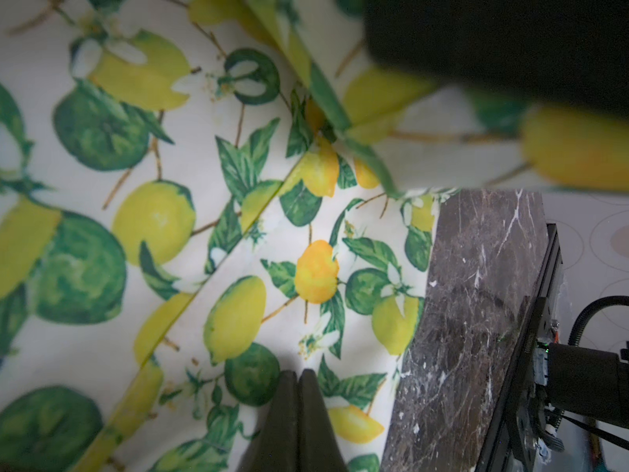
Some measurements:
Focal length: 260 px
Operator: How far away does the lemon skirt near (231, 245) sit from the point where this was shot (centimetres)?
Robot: Close to 8.0 cm.
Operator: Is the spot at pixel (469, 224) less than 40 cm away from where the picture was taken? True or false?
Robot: True.
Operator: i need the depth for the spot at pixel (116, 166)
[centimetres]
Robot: Roughly 6.1 cm.
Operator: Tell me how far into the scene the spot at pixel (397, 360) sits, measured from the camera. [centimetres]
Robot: It's about 11.7 cm away.
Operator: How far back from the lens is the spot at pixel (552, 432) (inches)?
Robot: Approximately 12.3 in.
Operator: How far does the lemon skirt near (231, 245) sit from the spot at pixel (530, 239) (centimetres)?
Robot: roughly 44.2 cm
